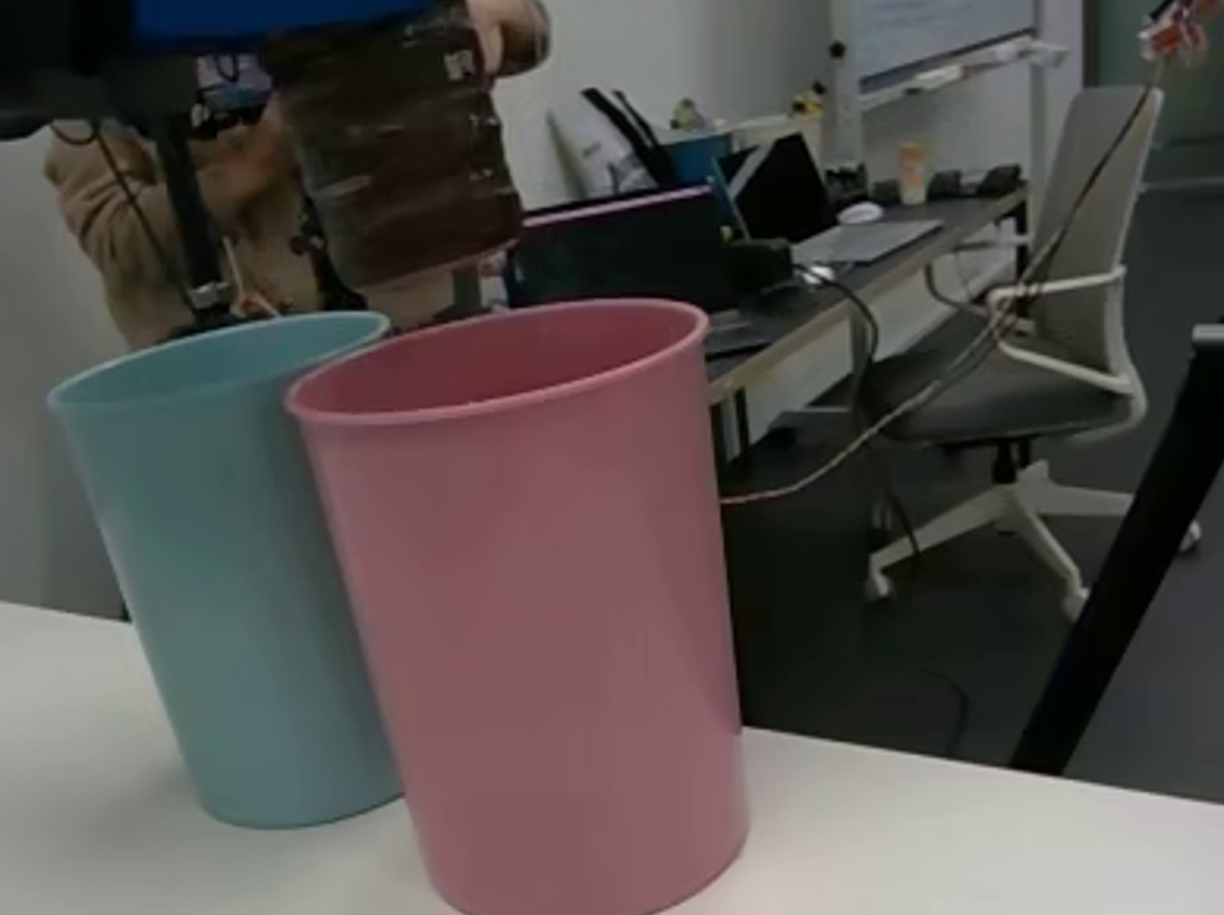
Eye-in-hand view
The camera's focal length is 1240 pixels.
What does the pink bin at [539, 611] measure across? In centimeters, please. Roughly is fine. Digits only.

14

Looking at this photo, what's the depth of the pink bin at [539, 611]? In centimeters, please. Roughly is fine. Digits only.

43

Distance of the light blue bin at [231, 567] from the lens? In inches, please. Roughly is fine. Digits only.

21

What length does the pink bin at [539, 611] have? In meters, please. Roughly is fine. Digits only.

0.26

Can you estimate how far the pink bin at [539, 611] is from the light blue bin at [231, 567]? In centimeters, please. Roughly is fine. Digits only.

17

